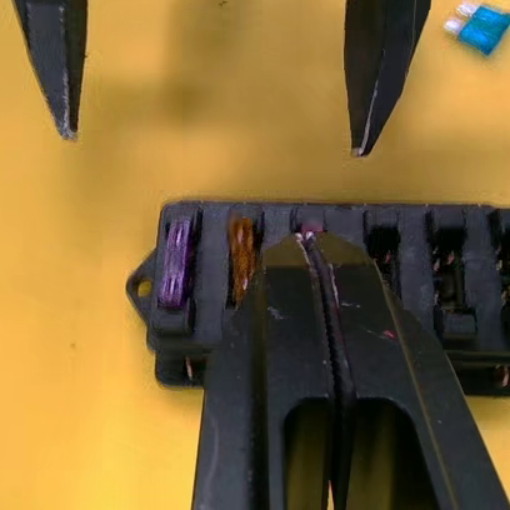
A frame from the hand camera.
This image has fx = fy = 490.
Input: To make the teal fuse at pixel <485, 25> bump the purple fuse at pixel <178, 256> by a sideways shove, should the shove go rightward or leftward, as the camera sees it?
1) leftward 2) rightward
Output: 1
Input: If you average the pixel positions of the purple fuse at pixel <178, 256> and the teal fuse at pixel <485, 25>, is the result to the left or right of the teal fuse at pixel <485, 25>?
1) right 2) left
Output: 2
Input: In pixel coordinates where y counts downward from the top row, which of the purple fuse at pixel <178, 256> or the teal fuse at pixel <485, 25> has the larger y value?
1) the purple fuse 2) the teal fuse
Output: 1
